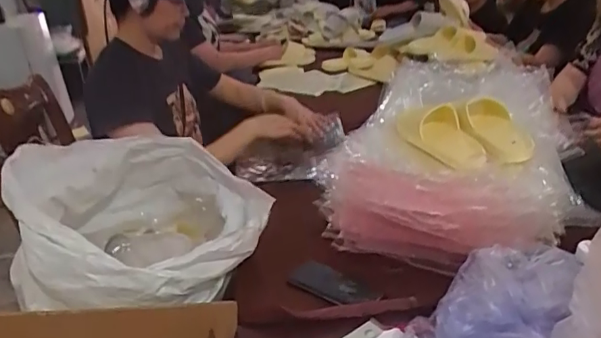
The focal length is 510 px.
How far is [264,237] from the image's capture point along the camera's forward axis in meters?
1.090

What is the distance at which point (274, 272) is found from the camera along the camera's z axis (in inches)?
41.11

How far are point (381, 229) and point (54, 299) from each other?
0.577 meters

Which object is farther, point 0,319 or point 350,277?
point 350,277

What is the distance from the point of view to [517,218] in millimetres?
847

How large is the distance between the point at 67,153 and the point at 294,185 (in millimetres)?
522

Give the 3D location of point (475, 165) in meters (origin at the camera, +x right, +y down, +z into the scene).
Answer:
(0.322, -0.007, 0.935)

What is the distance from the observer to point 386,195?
0.973m

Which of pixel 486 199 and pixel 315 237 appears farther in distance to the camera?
pixel 315 237

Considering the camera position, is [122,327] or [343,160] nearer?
[122,327]

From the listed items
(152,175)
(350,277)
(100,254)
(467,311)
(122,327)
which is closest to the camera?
(467,311)

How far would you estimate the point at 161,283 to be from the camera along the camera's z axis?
2.707 ft

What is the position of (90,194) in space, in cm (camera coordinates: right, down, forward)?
(-44.2, 5.5, 107.2)

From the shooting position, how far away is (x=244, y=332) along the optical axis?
0.845 metres

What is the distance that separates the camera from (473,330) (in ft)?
2.106

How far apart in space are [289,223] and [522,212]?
1.485ft

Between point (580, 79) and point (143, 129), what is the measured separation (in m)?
1.392

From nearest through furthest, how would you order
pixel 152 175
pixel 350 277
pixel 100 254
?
pixel 100 254
pixel 350 277
pixel 152 175

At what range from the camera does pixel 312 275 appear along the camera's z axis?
3.369 ft

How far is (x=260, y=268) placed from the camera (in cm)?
104.5

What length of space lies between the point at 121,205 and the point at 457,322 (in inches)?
32.88

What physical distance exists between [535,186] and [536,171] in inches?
3.51

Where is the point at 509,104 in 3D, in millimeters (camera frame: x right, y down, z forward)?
(457, -142, 1115)
